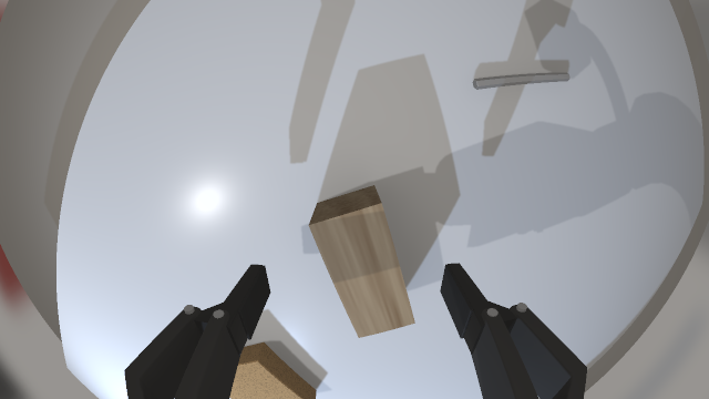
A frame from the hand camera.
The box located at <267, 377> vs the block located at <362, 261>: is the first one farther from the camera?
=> Yes.
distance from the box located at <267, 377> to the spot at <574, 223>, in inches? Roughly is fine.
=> 11 inches.
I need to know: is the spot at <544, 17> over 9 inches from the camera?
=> No.
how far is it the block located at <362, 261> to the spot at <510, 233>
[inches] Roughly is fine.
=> 4 inches.
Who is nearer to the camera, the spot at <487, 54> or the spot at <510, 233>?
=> The spot at <487, 54>.
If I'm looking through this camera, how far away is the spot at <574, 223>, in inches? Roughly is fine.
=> 6 inches.
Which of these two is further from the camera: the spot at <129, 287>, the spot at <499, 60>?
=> The spot at <129, 287>.
